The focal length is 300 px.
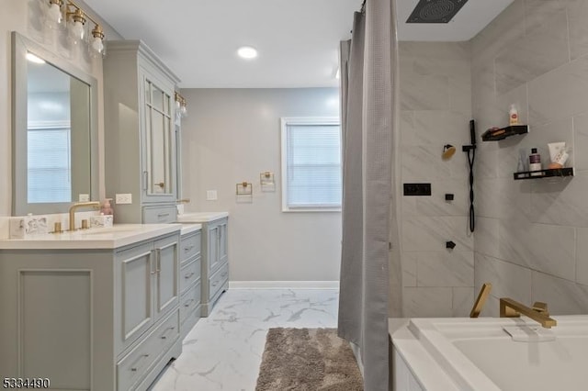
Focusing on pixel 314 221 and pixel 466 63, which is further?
pixel 314 221

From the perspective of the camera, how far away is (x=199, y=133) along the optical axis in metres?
3.75

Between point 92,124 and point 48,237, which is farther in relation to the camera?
point 92,124

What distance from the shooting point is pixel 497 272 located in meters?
2.12

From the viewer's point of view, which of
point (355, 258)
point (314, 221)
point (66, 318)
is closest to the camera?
point (66, 318)

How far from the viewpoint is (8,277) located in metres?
1.37

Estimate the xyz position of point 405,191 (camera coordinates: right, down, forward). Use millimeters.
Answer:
(892, -33, 2361)

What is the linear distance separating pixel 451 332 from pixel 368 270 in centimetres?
39

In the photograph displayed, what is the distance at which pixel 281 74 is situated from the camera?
10.9 feet

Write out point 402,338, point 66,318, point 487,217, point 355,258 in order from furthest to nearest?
point 487,217, point 355,258, point 66,318, point 402,338

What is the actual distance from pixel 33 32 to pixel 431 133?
8.81 ft

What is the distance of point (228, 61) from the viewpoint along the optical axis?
117 inches

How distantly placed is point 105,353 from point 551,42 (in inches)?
112

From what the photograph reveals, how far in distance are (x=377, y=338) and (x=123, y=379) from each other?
1.24 metres

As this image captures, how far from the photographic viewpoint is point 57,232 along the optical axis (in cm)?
173

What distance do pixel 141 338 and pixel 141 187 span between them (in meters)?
1.09

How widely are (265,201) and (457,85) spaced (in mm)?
2370

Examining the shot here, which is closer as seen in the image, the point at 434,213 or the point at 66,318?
the point at 66,318

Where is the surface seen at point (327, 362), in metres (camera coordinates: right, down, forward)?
(0.23, 1.14, 2.02)

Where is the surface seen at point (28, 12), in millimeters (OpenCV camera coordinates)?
(-1468, -1011, 1631)

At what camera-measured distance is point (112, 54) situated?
2203 mm

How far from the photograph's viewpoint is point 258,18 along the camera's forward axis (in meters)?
2.28

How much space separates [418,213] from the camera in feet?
7.77
